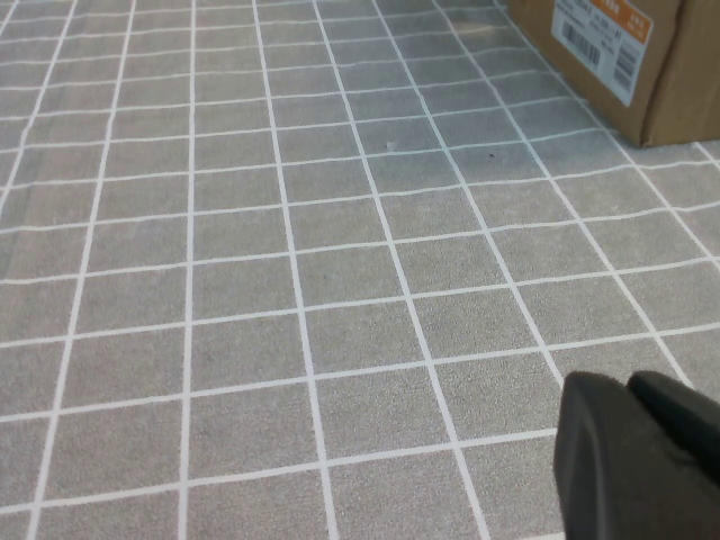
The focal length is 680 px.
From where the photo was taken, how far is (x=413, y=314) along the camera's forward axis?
0.302 metres

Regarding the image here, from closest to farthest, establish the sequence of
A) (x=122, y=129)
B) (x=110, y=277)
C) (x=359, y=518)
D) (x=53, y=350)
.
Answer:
(x=359, y=518)
(x=53, y=350)
(x=110, y=277)
(x=122, y=129)

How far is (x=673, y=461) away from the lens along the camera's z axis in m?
0.083

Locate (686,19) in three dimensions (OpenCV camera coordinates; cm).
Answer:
(16.1, -13.0, 33.5)

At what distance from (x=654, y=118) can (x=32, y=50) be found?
0.425 meters

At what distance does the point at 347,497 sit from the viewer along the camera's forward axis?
0.238 metres

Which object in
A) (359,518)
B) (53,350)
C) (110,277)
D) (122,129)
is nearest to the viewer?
(359,518)

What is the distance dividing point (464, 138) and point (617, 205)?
0.098 meters

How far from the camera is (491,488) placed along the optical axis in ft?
0.789

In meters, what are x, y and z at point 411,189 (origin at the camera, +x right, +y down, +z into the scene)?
(0.030, -0.052, 0.370)

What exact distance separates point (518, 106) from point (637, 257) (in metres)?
0.149

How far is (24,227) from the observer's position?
348 millimetres

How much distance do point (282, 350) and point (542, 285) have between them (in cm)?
12.3

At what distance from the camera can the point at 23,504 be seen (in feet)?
0.775

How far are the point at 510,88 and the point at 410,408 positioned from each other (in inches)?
10.63

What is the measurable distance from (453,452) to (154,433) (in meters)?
0.112

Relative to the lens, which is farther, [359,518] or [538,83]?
[538,83]

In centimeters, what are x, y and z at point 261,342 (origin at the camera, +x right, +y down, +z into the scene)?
(-4.0, 2.4, 29.0)

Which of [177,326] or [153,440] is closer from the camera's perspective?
[153,440]

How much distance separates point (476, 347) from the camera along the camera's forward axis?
0.288m

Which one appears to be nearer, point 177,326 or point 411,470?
point 411,470

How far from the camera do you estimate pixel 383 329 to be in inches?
11.64

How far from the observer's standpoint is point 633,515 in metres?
0.070
